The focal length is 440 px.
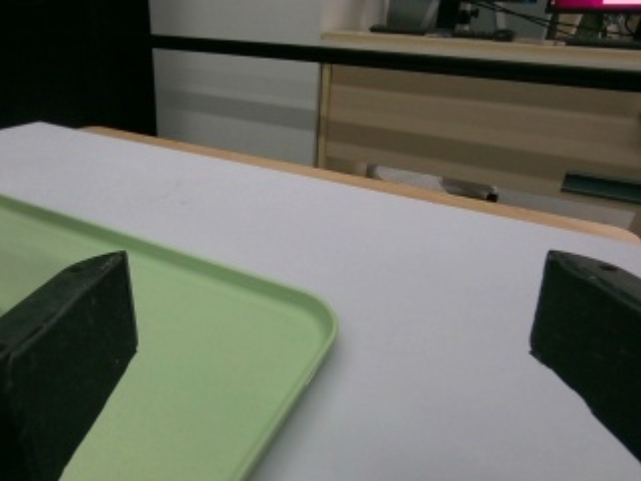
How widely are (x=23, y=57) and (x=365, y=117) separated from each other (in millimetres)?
975

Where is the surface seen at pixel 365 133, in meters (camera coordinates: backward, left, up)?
(-1.483, -0.151, 0.362)

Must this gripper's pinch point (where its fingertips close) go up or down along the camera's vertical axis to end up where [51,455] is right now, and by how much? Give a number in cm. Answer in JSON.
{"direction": "down", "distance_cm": 2.5}

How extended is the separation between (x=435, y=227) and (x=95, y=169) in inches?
14.57

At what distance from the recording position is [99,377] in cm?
7.5

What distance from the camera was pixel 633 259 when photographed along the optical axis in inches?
14.13

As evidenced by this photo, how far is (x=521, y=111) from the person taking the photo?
1254 mm

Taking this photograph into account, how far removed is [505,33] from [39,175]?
1.394 meters

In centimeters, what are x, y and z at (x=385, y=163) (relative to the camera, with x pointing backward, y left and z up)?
(-149.9, -22.0, 26.3)

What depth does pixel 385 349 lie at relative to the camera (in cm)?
23.9

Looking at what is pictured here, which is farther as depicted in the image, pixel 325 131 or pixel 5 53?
pixel 325 131

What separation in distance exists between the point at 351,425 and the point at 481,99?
127.9 centimetres

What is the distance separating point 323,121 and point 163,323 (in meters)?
1.361

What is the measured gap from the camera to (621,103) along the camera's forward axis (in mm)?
1147

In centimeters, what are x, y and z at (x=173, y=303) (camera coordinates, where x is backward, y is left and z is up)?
(-26.0, 9.0, -3.8)

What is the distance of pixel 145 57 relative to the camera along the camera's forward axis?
134.4 centimetres

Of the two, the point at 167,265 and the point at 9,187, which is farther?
the point at 9,187

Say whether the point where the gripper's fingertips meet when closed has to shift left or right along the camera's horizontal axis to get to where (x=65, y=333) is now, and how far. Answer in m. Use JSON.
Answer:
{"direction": "left", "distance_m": 0.042}

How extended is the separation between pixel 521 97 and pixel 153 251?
1.223 m

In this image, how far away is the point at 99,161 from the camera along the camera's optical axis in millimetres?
498

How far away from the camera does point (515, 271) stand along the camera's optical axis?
1.077 ft

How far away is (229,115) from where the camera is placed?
1.607 metres

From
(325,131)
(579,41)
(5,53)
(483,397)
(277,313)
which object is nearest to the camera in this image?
(483,397)

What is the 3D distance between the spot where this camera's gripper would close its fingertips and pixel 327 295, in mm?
172

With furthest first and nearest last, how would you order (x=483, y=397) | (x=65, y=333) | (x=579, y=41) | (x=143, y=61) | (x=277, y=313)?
(x=143, y=61) > (x=579, y=41) > (x=277, y=313) > (x=483, y=397) > (x=65, y=333)

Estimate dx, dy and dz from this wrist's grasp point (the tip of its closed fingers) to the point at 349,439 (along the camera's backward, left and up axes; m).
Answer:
(-0.073, -0.010, -0.078)

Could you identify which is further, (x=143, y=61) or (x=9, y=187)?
(x=143, y=61)
